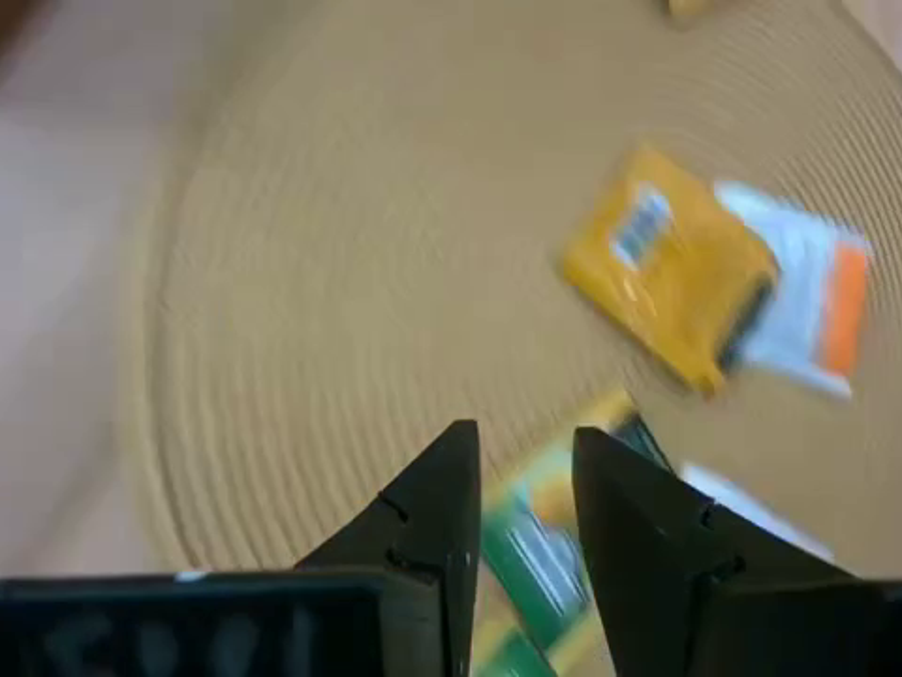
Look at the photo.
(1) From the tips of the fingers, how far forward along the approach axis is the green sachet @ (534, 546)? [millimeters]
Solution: 71 mm more.
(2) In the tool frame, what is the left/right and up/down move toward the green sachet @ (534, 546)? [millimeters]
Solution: Move 8 mm to the right and 77 mm down.
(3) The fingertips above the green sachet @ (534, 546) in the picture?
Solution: Yes.
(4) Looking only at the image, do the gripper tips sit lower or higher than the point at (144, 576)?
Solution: The gripper tips are higher in the image.
